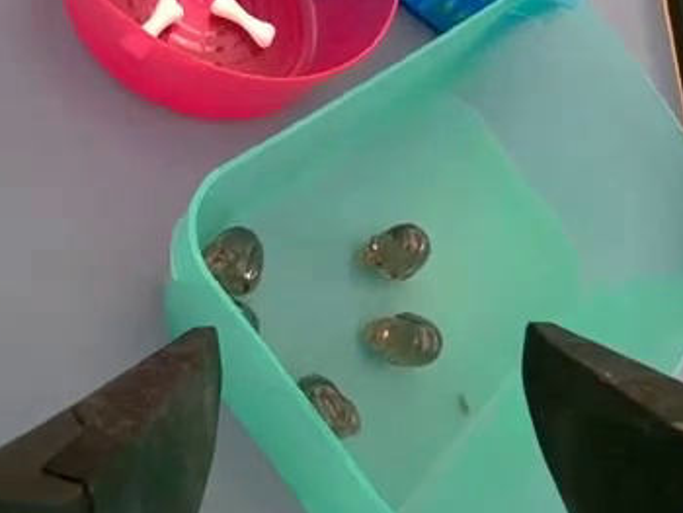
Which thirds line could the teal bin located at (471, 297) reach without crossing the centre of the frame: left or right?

right

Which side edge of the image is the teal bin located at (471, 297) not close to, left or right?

left

